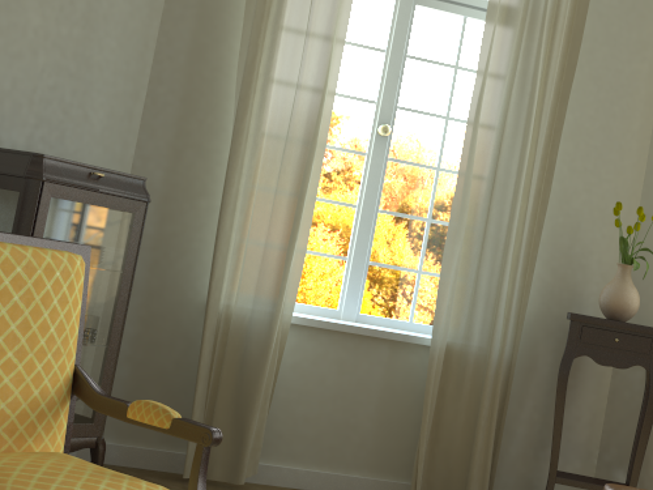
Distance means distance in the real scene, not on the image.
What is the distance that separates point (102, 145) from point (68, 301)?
2.61 m

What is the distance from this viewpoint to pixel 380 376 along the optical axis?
6041mm

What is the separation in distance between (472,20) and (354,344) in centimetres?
193

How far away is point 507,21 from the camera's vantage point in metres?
5.94

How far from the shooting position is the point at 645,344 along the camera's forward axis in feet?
18.7

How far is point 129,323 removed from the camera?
5.87 meters

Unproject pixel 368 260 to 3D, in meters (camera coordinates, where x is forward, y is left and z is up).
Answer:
(6.33, -0.23, -0.08)

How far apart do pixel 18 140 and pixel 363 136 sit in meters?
1.87

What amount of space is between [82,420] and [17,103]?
4.65 feet

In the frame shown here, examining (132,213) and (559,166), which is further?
(559,166)

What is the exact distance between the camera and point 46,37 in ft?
17.6

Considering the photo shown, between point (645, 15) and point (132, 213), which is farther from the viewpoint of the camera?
point (645, 15)

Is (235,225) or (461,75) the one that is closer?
(235,225)

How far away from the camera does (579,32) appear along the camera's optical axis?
19.6 ft

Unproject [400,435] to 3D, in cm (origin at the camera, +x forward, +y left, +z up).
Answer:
(606, -39, -99)

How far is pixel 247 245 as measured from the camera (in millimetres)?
5799

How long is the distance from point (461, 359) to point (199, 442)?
10.4ft

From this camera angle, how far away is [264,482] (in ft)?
19.5

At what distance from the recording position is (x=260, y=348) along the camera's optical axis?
568 cm

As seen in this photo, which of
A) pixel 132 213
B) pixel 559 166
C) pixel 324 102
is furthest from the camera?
pixel 559 166

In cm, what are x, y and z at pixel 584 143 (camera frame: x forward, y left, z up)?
(618, -140, 55)

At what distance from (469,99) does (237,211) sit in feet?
5.00

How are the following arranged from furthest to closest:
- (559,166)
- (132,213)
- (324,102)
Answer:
(559,166) → (324,102) → (132,213)
